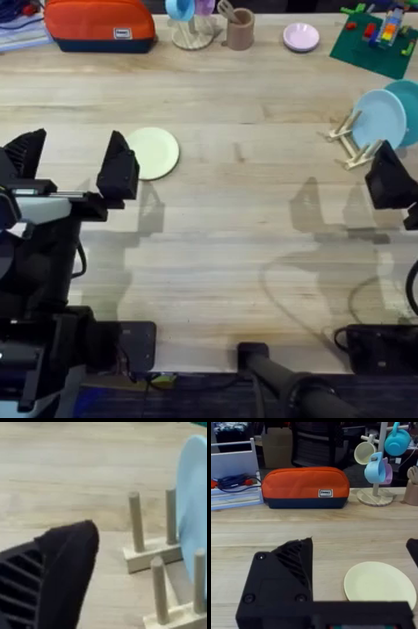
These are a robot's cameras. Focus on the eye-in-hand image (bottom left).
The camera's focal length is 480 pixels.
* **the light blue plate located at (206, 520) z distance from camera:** 0.307 m
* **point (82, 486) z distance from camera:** 0.466 m
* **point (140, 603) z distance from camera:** 0.355 m
